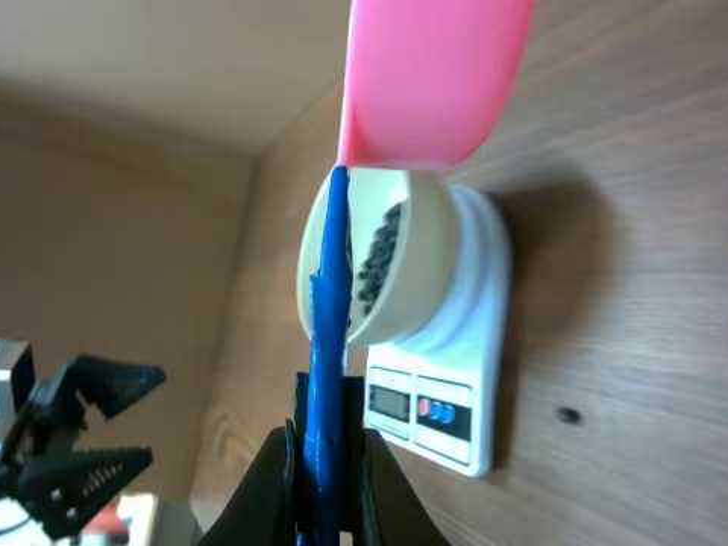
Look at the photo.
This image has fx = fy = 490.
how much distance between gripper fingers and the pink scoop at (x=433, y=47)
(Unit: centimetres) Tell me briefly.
9.0 cm away.
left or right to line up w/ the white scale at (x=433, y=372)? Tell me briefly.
For the white scale at (x=433, y=372), it's right.
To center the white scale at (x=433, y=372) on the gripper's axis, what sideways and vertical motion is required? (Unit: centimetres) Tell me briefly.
Move 7.9 cm right and 15.7 cm down.
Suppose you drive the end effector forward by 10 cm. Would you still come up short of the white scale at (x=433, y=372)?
Yes.
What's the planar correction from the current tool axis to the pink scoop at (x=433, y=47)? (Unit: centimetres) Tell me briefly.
Shift 2.3 cm right and 7.1 cm up.
